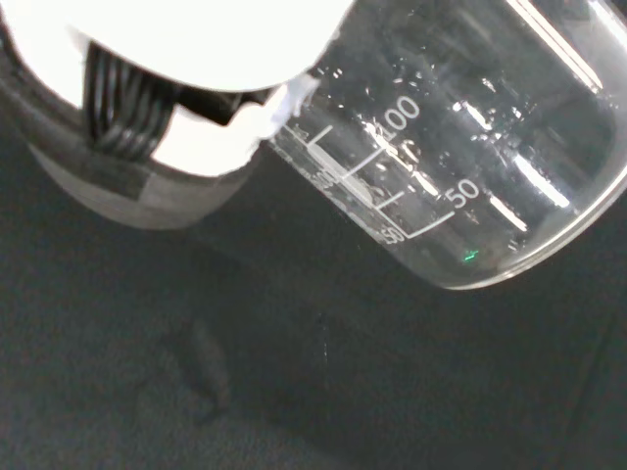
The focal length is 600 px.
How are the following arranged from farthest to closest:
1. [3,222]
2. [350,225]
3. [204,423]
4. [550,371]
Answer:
1. [550,371]
2. [350,225]
3. [204,423]
4. [3,222]

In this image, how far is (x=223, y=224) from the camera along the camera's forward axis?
27.9 centimetres

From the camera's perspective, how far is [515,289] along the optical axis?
0.335m

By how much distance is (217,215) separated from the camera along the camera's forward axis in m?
0.278

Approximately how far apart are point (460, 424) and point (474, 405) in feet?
0.041

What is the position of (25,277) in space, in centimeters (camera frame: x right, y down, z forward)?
(-12.0, 1.7, 25.0)

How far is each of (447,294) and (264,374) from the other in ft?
0.351

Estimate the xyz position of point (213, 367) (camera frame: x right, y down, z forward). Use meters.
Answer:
(-0.048, 0.061, 0.276)

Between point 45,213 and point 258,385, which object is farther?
point 258,385

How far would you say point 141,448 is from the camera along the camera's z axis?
0.868 feet

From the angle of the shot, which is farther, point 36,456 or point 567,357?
point 567,357

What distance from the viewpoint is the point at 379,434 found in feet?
1.000

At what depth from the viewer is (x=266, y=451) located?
0.932ft

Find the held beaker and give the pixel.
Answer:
[460,148]

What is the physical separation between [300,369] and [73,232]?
0.398 feet

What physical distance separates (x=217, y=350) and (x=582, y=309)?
0.214 meters

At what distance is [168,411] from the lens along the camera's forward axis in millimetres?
269

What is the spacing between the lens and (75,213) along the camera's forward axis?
25.7 centimetres
